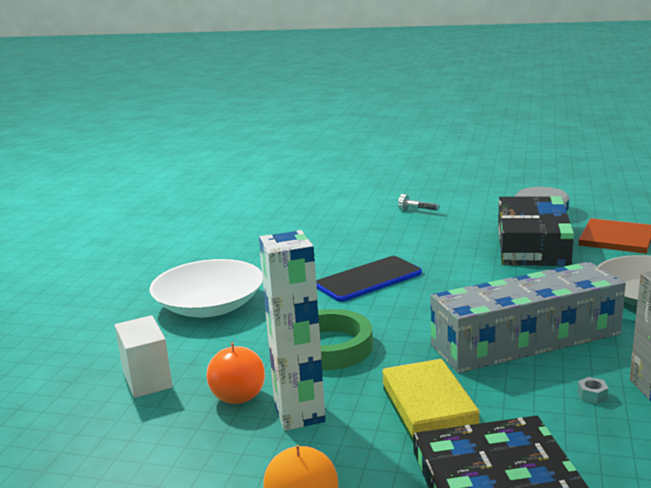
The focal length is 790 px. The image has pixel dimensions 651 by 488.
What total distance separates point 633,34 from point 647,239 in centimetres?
214.5

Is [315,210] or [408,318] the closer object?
[408,318]

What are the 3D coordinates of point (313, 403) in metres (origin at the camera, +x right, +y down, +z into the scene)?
(-0.012, 0.156, 0.773)

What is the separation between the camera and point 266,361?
35.49 inches

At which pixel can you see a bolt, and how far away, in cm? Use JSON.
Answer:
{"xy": [421, 205], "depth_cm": 131.3}

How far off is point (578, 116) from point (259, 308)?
45.49 inches

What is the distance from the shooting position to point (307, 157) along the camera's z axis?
5.514 feet

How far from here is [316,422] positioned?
782mm

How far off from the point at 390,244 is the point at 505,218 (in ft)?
0.584

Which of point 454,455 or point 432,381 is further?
point 432,381

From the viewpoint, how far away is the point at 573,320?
0.881m

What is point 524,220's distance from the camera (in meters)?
1.127

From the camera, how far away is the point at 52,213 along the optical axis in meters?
1.432

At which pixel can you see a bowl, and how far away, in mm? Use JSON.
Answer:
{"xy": [207, 287], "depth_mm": 1083}

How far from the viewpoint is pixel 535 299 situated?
86.0 cm

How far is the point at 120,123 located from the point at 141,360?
4.511 feet

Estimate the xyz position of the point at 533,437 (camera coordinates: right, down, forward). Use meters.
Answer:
(0.186, 0.174, 0.709)

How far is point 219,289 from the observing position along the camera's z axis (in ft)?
3.537

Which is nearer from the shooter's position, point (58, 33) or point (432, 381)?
point (432, 381)
